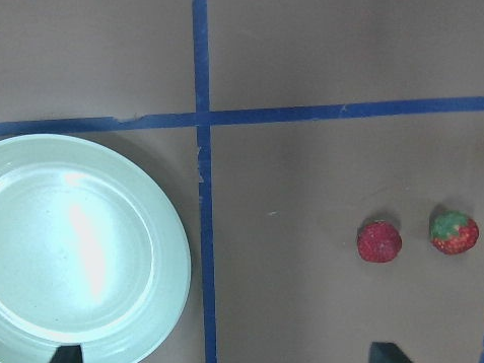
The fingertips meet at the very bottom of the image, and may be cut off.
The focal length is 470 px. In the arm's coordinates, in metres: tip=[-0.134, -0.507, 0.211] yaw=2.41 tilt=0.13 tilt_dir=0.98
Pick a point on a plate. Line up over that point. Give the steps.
Plate: at (55, 246)
Where the gripper would land: (206, 200)
Offset right in the picture ~ -0.117 m
Offset up in the picture ~ -0.033 m
Picture right, in the arm's axes = (cos(yaw), sin(yaw)) = (cos(2.41), sin(2.41)) = (-0.744, 0.668)
Picture up, in the arm's axes = (-sin(yaw), cos(yaw)) = (-0.668, -0.744)
Move = offset right * picture right + offset up * picture up = -0.117 * (-0.744, 0.668) + (-0.033) * (-0.668, -0.744) = (0.109, -0.054) m
Goal = tip + move = (-0.134, -0.507) + (0.109, -0.054) = (-0.025, -0.561) m
Distance to move = sqrt(0.109**2 + (-0.054)**2) = 0.122 m
Already lined up (within 0.02 m)? 0.122 >= 0.02, so no
